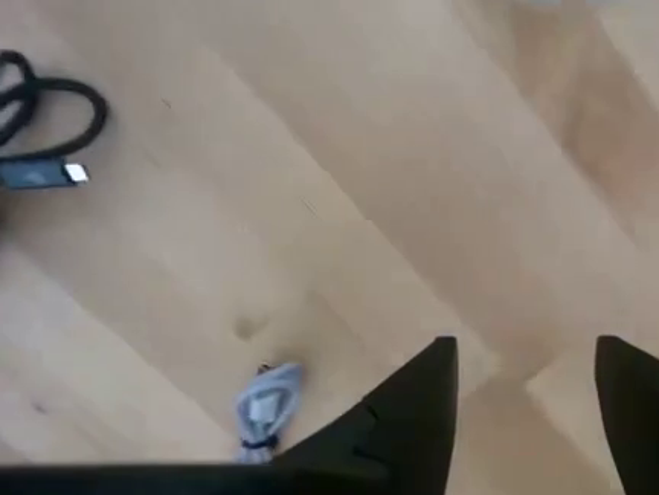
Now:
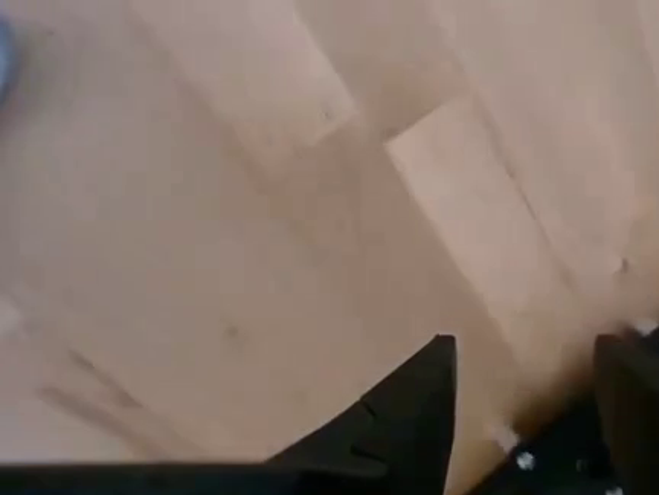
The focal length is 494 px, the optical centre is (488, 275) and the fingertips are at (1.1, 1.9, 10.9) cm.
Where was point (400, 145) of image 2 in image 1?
[537, 382]
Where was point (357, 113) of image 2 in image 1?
[503, 366]
